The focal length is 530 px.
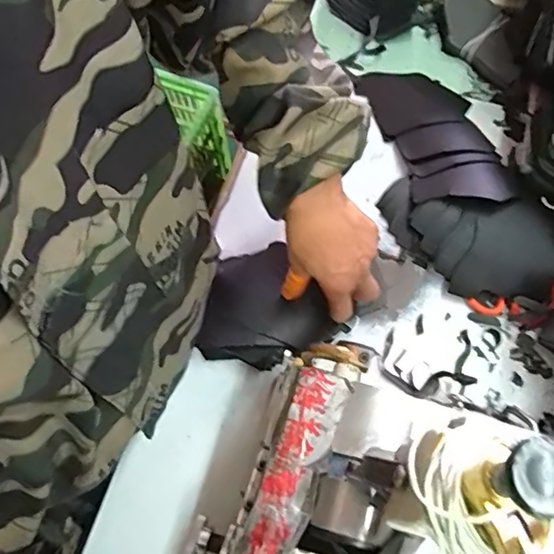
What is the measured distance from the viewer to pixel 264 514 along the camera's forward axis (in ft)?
1.167

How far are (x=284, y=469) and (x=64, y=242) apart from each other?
20.4cm

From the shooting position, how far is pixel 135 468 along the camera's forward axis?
0.517 m

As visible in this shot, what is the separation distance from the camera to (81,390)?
1.110 ft

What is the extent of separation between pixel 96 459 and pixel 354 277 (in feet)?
0.821

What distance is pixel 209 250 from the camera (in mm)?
480

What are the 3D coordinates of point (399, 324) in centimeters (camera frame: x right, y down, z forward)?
(13.1, 5.0, 55.0)

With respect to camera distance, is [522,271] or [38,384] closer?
[38,384]

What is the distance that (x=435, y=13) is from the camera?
28.99 inches

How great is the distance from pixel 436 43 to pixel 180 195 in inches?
19.27

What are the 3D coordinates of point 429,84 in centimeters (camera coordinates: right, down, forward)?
(20.0, -25.1, 68.1)

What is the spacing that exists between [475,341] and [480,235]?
114 mm

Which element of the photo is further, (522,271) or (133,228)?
(522,271)

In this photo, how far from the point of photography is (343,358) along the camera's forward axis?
15.96 inches

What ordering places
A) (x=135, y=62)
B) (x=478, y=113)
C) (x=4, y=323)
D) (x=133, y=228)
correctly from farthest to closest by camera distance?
(x=478, y=113) > (x=133, y=228) > (x=135, y=62) > (x=4, y=323)

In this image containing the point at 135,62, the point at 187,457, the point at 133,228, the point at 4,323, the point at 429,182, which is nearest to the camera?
the point at 4,323

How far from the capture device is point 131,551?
1.607 ft

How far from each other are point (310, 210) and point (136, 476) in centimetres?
30.3

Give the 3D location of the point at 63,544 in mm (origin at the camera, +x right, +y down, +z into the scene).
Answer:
(-182, 230, 471)

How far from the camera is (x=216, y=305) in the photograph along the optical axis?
1.743 feet

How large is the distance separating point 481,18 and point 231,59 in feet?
1.561

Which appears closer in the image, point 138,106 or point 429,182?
point 138,106

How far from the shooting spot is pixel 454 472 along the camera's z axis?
19.3 centimetres
